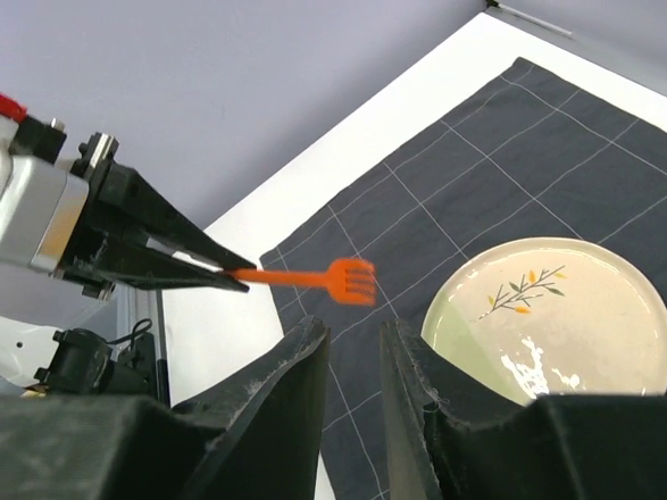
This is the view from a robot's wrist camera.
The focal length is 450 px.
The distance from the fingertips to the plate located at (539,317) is 305 millimetres.
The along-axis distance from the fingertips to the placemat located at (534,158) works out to 340 millimetres.
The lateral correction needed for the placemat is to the right.
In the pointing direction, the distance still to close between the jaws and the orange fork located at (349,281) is 62 millimetres.
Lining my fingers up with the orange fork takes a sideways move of 4 millimetres left.
